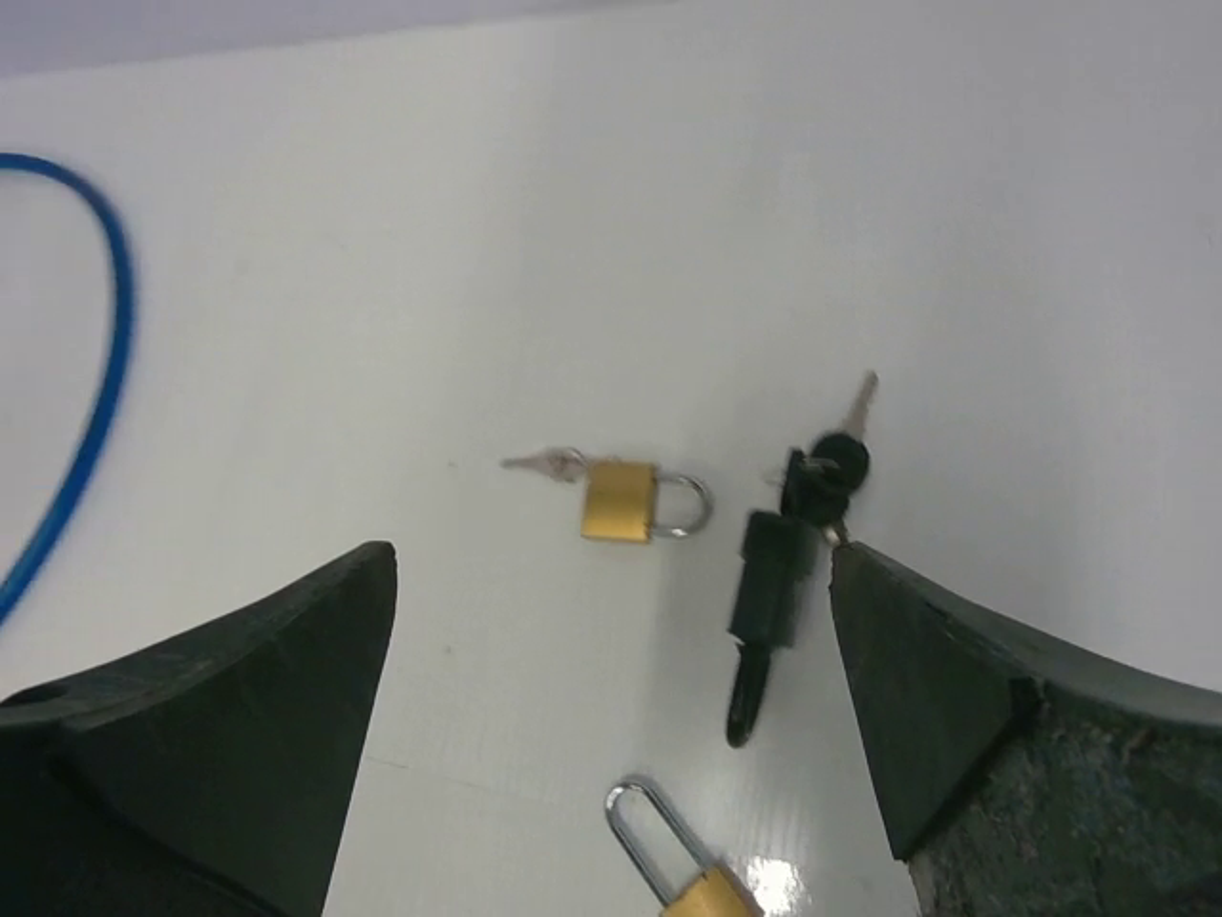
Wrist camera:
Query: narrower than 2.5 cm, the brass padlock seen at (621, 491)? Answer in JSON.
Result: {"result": false}
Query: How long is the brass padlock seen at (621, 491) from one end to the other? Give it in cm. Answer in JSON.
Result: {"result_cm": 5.7}
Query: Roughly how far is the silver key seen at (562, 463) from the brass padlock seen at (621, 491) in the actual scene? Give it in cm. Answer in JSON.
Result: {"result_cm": 4.0}
